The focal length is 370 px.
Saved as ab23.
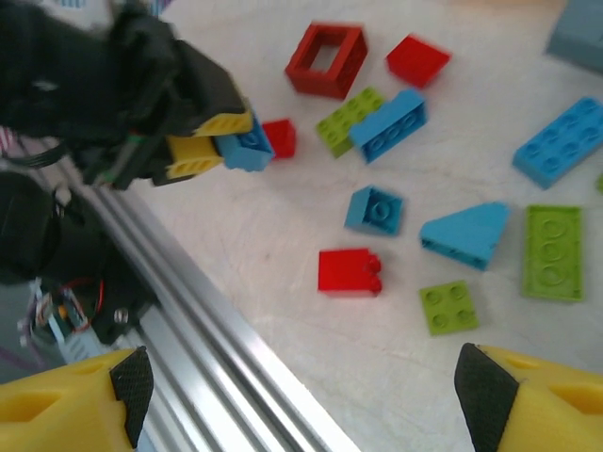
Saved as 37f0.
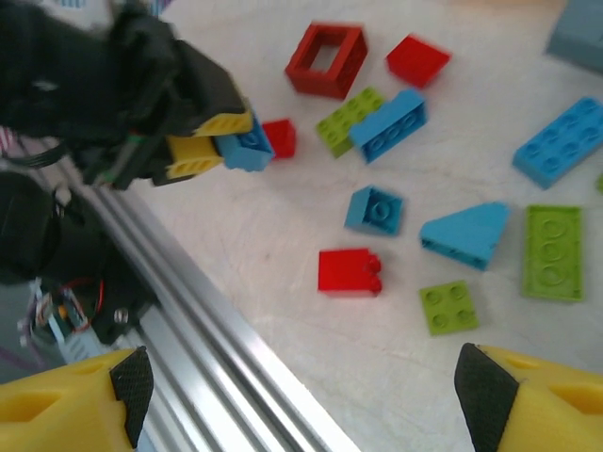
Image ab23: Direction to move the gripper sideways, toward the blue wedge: right.
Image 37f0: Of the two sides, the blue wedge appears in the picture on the right.
